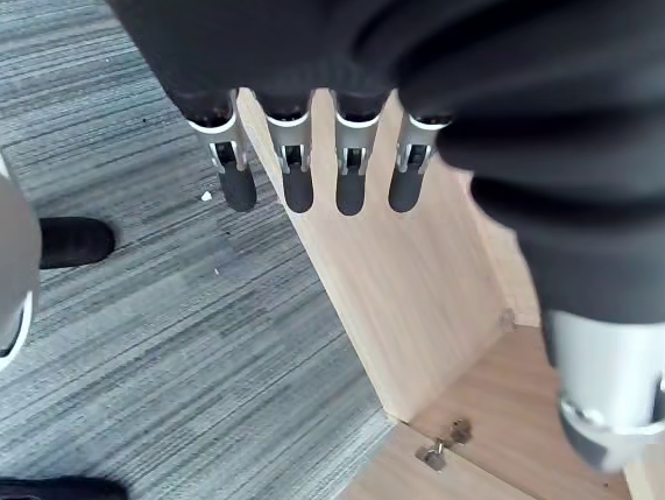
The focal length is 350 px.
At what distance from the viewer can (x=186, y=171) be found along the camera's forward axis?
1.909 feet

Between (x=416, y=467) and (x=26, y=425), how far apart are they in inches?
22.60

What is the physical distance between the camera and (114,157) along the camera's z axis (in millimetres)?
540

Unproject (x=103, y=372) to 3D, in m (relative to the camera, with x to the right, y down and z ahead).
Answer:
(-0.335, 0.179, 0.513)

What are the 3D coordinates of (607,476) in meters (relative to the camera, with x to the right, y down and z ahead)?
(0.332, 0.273, 0.406)

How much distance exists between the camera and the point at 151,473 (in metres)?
0.527

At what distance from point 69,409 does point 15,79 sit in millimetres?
460

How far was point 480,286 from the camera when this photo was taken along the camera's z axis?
29.48 inches

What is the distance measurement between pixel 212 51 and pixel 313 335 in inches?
24.74

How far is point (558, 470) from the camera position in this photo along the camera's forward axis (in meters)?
0.440

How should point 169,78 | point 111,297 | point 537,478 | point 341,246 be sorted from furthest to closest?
1. point 341,246
2. point 111,297
3. point 537,478
4. point 169,78

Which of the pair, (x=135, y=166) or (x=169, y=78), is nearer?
(x=169, y=78)

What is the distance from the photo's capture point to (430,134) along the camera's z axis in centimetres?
11.4

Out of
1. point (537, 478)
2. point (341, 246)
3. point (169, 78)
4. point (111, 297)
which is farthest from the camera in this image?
point (341, 246)

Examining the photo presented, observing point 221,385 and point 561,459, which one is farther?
point 221,385

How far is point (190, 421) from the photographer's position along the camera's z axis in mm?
556

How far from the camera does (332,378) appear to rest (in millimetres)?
670

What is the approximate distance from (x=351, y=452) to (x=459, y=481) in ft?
0.786

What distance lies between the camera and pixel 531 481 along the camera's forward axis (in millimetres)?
445

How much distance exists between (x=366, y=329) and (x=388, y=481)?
0.253 m

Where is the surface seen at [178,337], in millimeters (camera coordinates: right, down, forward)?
(-245, 139, 559)

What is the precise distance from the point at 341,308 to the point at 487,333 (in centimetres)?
34.2

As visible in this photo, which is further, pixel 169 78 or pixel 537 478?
pixel 537 478
